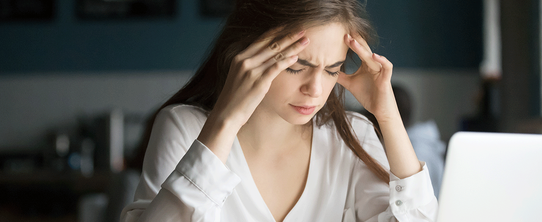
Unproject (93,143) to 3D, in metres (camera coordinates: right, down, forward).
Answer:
(-1.49, 0.27, 3.84)

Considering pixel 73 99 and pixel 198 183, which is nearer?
pixel 198 183

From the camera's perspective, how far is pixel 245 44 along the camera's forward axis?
1002 mm

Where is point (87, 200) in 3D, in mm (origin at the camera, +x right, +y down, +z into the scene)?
(-919, 447, 2291)

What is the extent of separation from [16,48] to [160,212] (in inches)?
154

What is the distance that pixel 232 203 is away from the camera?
1057mm

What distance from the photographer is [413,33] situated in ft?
13.1

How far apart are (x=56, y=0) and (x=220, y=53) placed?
351 centimetres

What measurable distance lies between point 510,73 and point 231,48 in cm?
257

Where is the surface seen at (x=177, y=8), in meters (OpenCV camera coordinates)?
(-0.82, -0.90, 4.03)

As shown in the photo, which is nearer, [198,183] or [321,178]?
[198,183]

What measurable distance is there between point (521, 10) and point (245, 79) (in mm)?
2666

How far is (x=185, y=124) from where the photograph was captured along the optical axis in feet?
3.48

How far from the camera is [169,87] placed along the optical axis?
395 centimetres

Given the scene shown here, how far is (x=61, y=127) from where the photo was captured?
13.1ft

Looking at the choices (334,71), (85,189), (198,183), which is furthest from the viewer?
(85,189)

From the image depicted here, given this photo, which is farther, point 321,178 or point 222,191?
point 321,178

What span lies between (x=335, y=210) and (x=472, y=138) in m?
0.55

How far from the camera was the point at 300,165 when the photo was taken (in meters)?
1.15

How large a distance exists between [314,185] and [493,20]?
3.38 m

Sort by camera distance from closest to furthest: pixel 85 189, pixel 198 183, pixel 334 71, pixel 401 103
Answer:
1. pixel 198 183
2. pixel 334 71
3. pixel 401 103
4. pixel 85 189

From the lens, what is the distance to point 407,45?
399cm

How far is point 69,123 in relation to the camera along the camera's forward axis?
3.99m
